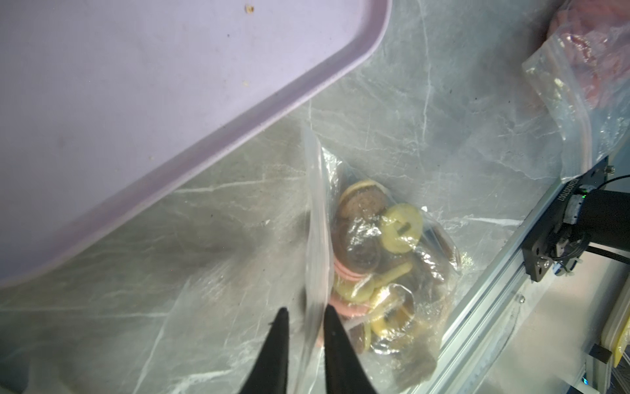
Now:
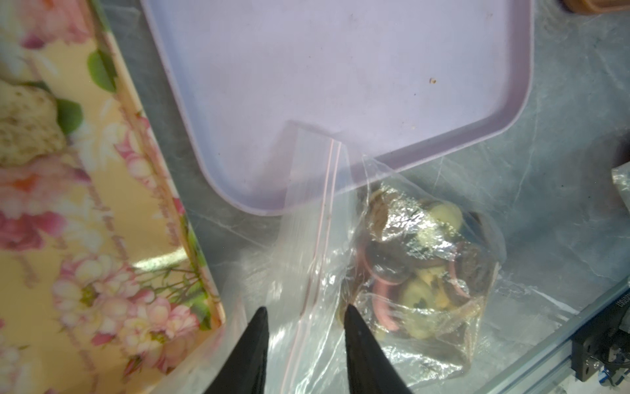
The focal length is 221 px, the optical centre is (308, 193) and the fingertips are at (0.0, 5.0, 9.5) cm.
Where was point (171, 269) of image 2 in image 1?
out of view
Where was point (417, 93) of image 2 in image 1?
[232, 33]
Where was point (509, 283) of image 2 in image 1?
[441, 222]
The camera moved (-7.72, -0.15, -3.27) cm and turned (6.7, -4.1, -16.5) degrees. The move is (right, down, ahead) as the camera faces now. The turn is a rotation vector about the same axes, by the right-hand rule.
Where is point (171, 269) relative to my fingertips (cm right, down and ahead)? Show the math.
Match in image 1: out of view, so can't triangulate
Estimated depth ≈ 11.3 cm
Right of the camera ≈ -7.0 cm
Down from the camera ≈ 3.6 cm
From the fingertips = (right, down, depth) − fingertips = (-7.0, 3.6, 11.3) − (0.0, 5.0, 9.5) = (-7.0, -1.4, 1.8) cm
Would the fingertips close on that exact spot? no
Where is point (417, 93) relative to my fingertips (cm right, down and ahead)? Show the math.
Match in image 1: (232, 33)
Lens distortion: small
Corrected for the turn = (232, 33) rotated by (-6.7, 4.1, 16.5) degrees = (294, 60)
Disparity in x = 294 − 417 = -123 px
Pixels from centre = 294 − 308 = -14 px
Depth = (focal length × move right − pixels from centre × move ahead) / disparity = (221 × (-7.72) − (-14) × (-3.27)) / (-123) = (-1706.12 − 45.78) / (-123) = -1751.9 / (-123) = 14.2 cm
Right of the camera ≈ 7.1 cm
Down from the camera ≈ -6.1 cm
From the fingertips = (right, down, depth) − fingertips = (7.1, -6.1, 14.2) − (0.0, 5.0, 9.5) = (7.1, -11.1, 4.7) cm
Would the fingertips close on that exact spot? no
